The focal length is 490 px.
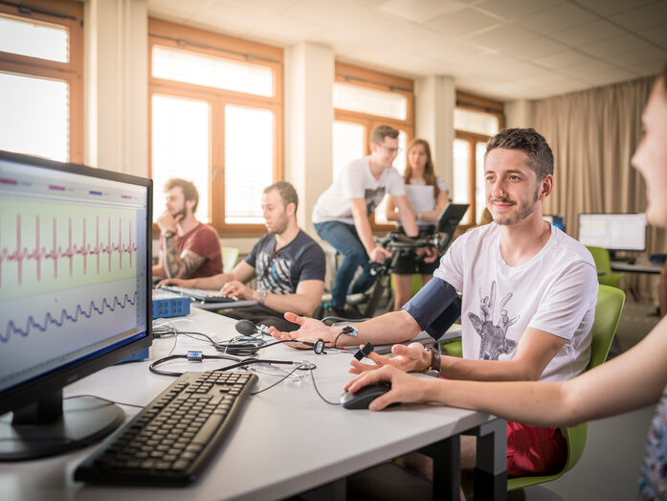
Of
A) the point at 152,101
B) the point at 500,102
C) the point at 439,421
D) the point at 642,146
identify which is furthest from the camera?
the point at 500,102

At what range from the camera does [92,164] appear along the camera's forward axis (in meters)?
4.21

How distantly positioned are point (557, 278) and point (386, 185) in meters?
2.61

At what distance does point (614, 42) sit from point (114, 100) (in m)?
5.02

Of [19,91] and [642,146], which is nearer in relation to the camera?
[642,146]

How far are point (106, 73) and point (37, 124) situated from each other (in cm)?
68

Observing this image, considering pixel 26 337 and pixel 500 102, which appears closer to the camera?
pixel 26 337

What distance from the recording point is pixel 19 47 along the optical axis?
3976 mm

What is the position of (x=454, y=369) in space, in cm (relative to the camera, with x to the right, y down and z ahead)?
(28, 27, 113)

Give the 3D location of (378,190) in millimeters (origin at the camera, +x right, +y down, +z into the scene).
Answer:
(343, -458, 3745)

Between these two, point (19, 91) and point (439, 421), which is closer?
point (439, 421)

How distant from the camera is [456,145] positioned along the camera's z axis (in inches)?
278

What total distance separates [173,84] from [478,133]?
4480 millimetres

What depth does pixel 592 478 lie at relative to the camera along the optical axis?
6.22 ft

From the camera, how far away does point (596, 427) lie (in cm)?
238

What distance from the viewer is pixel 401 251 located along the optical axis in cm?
361

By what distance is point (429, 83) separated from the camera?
20.9ft

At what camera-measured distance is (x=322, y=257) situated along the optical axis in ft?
8.23

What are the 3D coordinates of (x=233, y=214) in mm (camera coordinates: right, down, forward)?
(-1033, -378, 5163)

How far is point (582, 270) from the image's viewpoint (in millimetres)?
1218

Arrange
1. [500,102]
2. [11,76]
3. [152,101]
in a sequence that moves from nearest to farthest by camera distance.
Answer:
[11,76], [152,101], [500,102]

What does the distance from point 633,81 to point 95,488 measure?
7.78 meters

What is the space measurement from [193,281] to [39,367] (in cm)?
212
